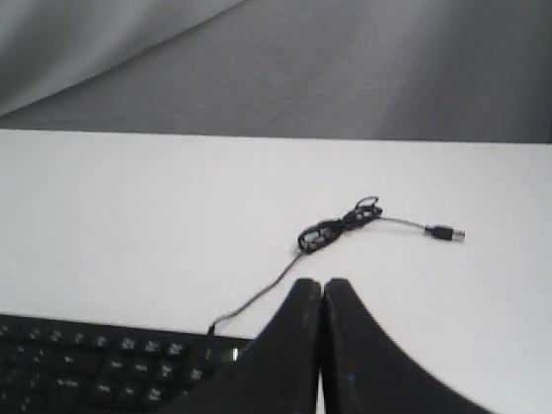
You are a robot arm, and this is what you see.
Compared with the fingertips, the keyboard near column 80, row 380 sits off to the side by 17 centimeters left.
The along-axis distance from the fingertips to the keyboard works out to 19 centimeters.
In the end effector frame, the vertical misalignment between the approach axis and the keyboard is 18 centimeters down.
